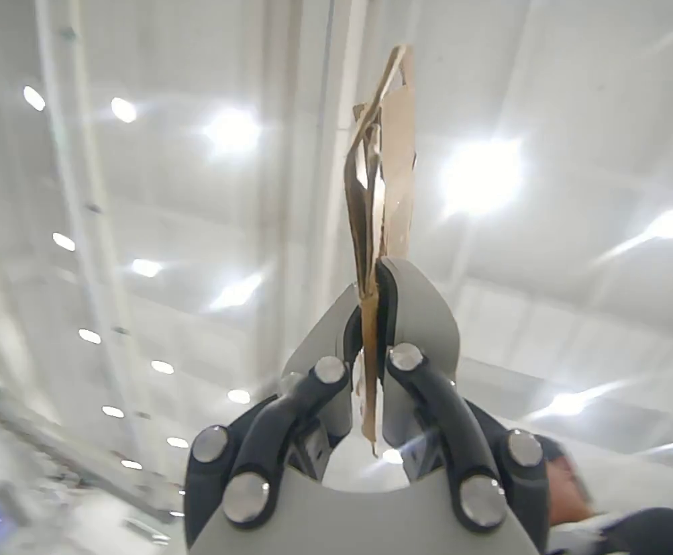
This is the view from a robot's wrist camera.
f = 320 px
Query: Who is nearer to the camera, the surface at column 506, row 86 or the surface at column 586, row 443?
Result: Of the surface at column 506, row 86 and the surface at column 586, row 443, nearest the camera position is the surface at column 506, row 86.
Query: How far away does the surface at column 180, row 85 sit from the point where this was shot in meters?
Result: The surface at column 180, row 85 appears at a camera distance of 3.38 m.
Query: Could you figure out which of the surface at column 635, row 173 and the surface at column 70, row 476 is farther away?
Result: From the camera's viewpoint, the farther of the surface at column 635, row 173 and the surface at column 70, row 476 is the surface at column 70, row 476.
Query: I want to know how far the surface at column 586, row 443 is from the surface at column 506, row 86. Answer in meters.
Result: Between the surface at column 586, row 443 and the surface at column 506, row 86, the distance is 4.15 m.
Query: Please tell me the depth of the surface at column 352, row 44 as seen from the camera. Answer in meters.
Result: The surface at column 352, row 44 is at a depth of 2.80 m.
Query: depth from camera for the surface at column 102, row 345
Answer in meters.
Result: In camera coordinates, the surface at column 102, row 345 has a depth of 4.64 m.
Query: dist the surface at column 102, row 345 to the surface at column 180, row 85 in meters?
Result: A string stretched from the surface at column 102, row 345 to the surface at column 180, row 85 would measure 3.65 m.
